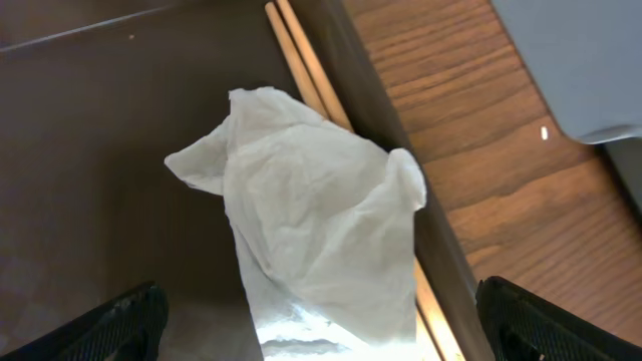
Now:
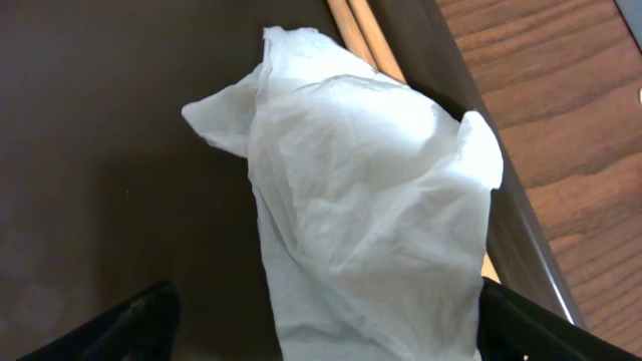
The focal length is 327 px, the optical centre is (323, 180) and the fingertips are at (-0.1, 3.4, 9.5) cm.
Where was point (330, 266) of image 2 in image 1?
[296, 281]
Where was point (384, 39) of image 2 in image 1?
[333, 90]
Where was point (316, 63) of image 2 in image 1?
[274, 116]
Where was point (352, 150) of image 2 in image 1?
[306, 186]
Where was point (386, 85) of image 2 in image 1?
[331, 131]
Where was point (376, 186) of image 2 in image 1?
[327, 212]
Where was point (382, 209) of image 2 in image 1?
[332, 230]
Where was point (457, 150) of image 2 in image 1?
[387, 181]
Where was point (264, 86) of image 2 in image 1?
[232, 138]
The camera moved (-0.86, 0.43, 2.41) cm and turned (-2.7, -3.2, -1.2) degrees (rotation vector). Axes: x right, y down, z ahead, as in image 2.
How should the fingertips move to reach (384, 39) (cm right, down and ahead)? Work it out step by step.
In image 1: (333, 90)
Lens distortion: small
Without the rotation = (333, 90) rotated by (2.7, 3.2, 1.2) degrees = (354, 73)
Disparity in y = 73 - 39 = 34 px
Pixels from centre = 73 - 180 = -107 px
Depth = (focal length * move down - pixels from centre * move ahead) / disparity = (327 * 0.43 - (-107) * 2.41) / 34 = (140.61 - (-257.87)) / 34 = 398.48 / 34 = 11.7 cm
Right of the camera = (x - centre x) * depth / focal length = (384 - 323) * 11.7 / 327 = 2.2 cm
Down from the camera = (y - centre y) * depth / focal length = (39 - 180) * 11.7 / 327 = -5.0 cm
Offset = (right, down, depth) - fingertips = (2.2, -5.0, 11.7) - (-0.1, 3.4, 9.5) = (2.3, -8.4, 2.2) cm
Is that point where the fingertips would close? no
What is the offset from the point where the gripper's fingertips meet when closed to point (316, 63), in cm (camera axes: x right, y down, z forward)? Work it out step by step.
In image 1: (274, 116)
Lens distortion: small
Without the rotation = (274, 116) rotated by (2.7, 3.2, 1.2) degrees = (294, 99)
Disparity in y = 99 - 63 = 36 px
Pixels from centre = 99 - 180 = -81 px
Depth = (focal length * move down - pixels from centre * move ahead) / disparity = (327 * 0.43 - (-81) * 2.41) / 36 = (140.61 - (-195.21)) / 36 = 335.82 / 36 = 9.3 cm
Right of the camera = (x - centre x) * depth / focal length = (316 - 323) * 9.3 / 327 = -0.2 cm
Down from the camera = (y - centre y) * depth / focal length = (63 - 180) * 9.3 / 327 = -3.3 cm
Offset = (right, down, depth) - fingertips = (-0.2, -3.3, 9.3) - (-0.1, 3.4, 9.5) = (-0.1, -6.7, -0.2) cm
Is that point where the fingertips would close? no
